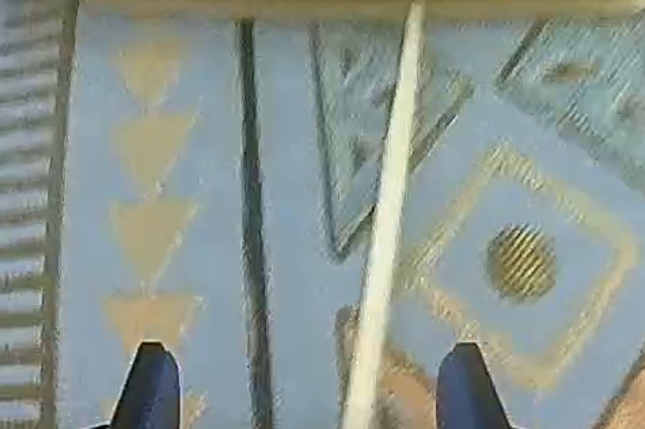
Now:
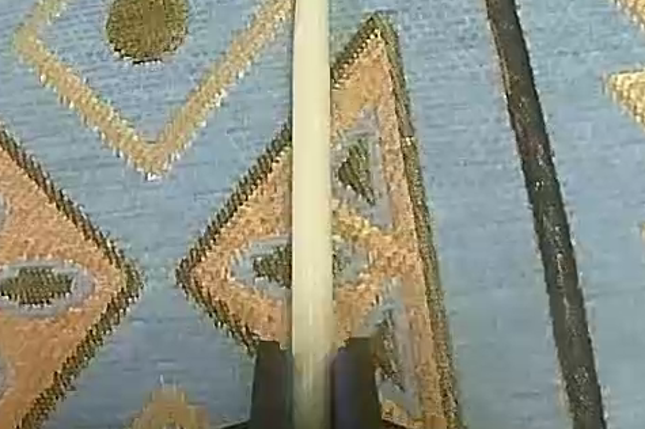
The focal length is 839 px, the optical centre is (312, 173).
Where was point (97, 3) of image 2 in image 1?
[472, 247]
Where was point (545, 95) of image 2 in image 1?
out of view
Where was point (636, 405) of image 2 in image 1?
out of view
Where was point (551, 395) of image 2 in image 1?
out of view
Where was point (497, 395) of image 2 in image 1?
out of view
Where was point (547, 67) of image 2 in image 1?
out of view
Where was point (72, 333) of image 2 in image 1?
out of view
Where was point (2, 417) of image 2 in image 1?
out of view
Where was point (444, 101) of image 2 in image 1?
out of view
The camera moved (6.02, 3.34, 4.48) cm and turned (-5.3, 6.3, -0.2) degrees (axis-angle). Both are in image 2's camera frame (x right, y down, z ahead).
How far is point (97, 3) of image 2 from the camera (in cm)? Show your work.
Match in image 1: (472, 247)
Lens distortion: too large to triangulate
Depth ≈ 16.3 cm
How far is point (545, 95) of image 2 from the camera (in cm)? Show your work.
Match in image 1: out of view, so can't triangulate
Depth ≈ 14.2 cm
